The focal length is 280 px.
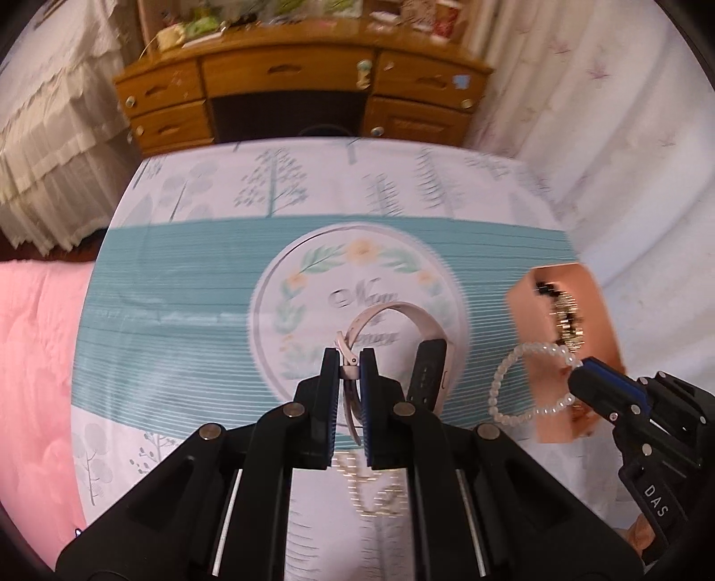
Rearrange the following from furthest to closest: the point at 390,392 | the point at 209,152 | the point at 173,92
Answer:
the point at 173,92
the point at 209,152
the point at 390,392

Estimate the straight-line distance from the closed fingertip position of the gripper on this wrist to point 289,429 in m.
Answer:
0.063

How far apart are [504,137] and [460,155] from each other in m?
0.388

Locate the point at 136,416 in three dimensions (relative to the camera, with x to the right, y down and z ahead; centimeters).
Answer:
(-19.8, 12.6, 17.3)

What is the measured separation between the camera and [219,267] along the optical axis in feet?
0.825

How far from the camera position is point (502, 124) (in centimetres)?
59.0

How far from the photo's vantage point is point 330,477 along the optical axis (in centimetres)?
17.6

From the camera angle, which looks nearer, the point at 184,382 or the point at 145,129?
the point at 184,382

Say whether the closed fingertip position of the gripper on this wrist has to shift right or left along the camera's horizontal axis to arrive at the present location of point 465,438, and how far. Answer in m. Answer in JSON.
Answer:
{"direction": "right", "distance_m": 0.034}

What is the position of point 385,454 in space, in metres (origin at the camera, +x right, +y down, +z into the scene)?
(0.010, 0.048, 0.066)

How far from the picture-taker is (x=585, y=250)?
0.423m

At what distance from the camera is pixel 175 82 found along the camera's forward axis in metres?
0.534

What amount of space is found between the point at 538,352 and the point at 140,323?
1.276 ft

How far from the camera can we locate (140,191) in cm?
29.1

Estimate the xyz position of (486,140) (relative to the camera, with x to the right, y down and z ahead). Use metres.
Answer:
(0.413, -0.426, 0.680)

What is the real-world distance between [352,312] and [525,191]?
0.351 metres

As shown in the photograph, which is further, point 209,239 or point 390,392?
point 209,239

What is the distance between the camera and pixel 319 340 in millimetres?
229

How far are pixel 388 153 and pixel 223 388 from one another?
1.150 feet

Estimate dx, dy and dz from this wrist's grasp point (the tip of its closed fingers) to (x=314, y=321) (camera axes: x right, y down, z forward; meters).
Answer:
(-0.031, 0.000, 0.106)

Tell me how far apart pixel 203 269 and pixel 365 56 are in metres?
0.696

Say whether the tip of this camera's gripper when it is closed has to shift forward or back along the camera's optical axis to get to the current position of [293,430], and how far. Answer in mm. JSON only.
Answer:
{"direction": "back", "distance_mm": 59}

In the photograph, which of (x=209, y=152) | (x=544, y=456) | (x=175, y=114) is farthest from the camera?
(x=175, y=114)

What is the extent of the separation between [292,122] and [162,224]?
0.646 meters

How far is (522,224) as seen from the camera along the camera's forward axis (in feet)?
1.057

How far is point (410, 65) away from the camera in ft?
1.885
